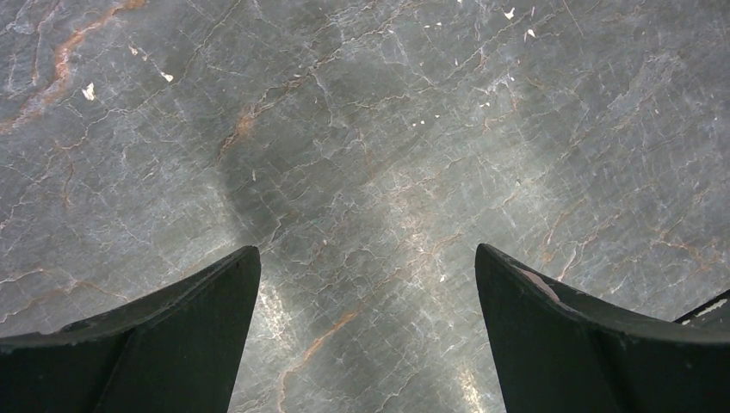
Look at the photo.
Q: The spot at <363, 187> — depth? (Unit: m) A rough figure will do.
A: It's roughly 0.29 m from the lens.
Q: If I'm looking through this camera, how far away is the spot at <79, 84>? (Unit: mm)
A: Somewhere near 234 mm.
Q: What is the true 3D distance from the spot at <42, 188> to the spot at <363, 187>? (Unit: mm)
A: 212 mm or so.
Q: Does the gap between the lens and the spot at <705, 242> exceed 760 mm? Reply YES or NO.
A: NO.
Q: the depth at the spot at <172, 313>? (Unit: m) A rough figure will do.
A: 0.09 m, roughly.
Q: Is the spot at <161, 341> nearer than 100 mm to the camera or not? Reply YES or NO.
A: YES.
